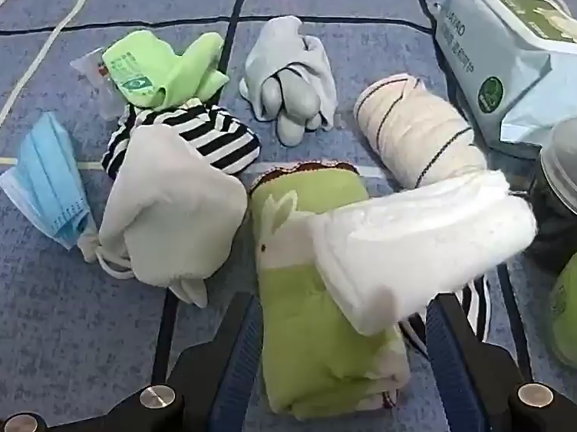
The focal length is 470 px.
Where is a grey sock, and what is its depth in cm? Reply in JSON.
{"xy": [288, 79], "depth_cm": 25.5}
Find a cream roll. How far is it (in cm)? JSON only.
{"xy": [419, 129], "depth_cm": 23.7}
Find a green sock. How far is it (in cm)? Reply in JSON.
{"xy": [166, 71], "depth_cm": 27.4}
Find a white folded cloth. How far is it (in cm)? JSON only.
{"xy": [419, 243], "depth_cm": 17.7}
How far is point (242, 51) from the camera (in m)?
0.33
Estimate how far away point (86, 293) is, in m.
0.20
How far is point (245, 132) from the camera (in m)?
0.26
